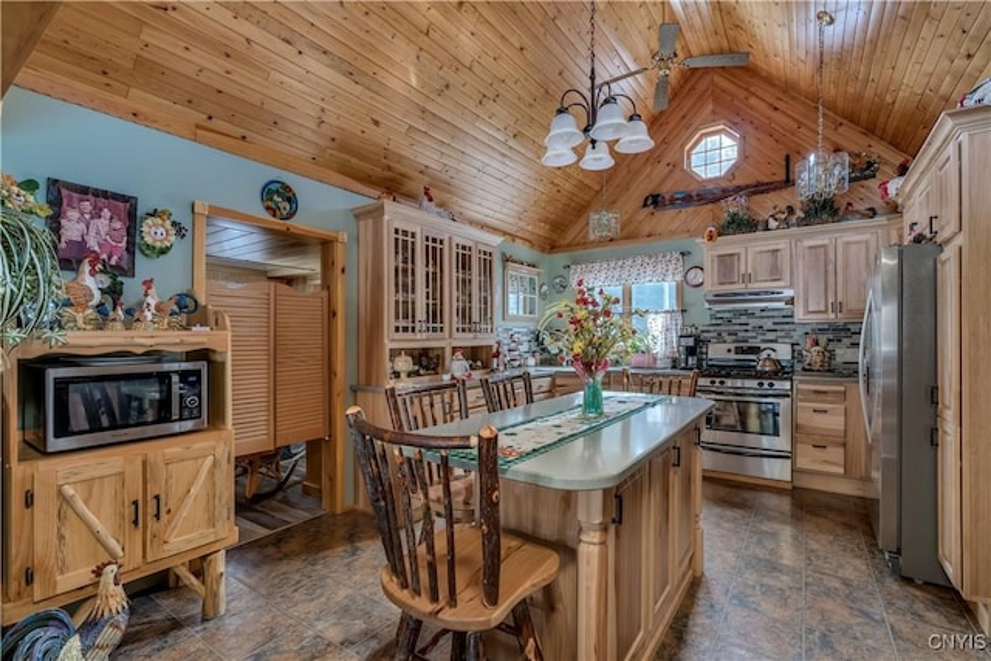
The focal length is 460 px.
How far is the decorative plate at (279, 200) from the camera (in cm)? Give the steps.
Edges: (279, 179), (279, 220)
True size: about 28.0 cm
Apparent size = 220 - 179 = 41 px
Distance from the camera = focal length * true size / apparent size = 460 * 28.0 / 41 = 314.1 cm
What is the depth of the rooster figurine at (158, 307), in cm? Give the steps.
Edges: (153, 278), (153, 326)
True size: about 23.9 cm
Apparent size = 326 - 278 = 48 px
Distance from the camera = focal length * true size / apparent size = 460 * 23.9 / 48 = 229.0 cm
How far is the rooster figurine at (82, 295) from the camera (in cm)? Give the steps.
Edges: (88, 253), (86, 329)
True size: about 33.7 cm
Apparent size = sqrt((88 - 86)^2 + (329 - 253)^2) = 76 px
Distance from the camera = focal length * true size / apparent size = 460 * 33.7 / 76 = 204.0 cm
